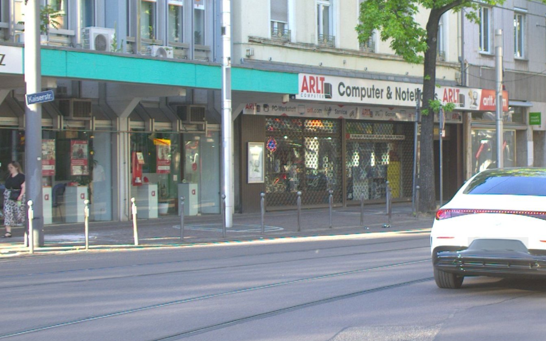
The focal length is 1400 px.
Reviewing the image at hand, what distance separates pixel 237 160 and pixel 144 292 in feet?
55.8

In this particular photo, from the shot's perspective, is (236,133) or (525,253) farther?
(236,133)

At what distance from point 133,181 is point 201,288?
18464 millimetres

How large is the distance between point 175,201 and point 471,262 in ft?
77.3

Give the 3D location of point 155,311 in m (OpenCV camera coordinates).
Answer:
(-1.22, 1.46, 14.56)

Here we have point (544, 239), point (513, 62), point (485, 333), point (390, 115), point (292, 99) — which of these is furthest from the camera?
point (513, 62)

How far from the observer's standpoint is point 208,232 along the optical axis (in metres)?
31.6

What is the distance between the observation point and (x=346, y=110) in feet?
143

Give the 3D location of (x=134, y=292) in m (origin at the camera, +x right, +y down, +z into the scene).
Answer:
(-1.61, 1.42, 16.35)

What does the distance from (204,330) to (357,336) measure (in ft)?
4.68

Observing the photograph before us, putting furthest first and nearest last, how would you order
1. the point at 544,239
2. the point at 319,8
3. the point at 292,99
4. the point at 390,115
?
1. the point at 390,115
2. the point at 319,8
3. the point at 292,99
4. the point at 544,239

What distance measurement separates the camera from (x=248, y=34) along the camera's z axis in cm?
3978

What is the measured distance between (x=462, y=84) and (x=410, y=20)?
8.20 m

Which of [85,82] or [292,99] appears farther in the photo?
[292,99]

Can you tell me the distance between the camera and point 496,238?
1518 cm

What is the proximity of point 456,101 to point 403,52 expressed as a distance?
2.53m

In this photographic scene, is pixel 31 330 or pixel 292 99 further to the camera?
pixel 292 99

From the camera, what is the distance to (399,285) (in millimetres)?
17138

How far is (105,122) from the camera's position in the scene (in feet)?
113

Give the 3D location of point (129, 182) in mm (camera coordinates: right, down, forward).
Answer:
(-3612, 290, 35092)

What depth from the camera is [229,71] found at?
3472 centimetres

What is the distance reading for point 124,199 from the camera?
35.3 metres

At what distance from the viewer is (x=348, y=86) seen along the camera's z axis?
4023 cm
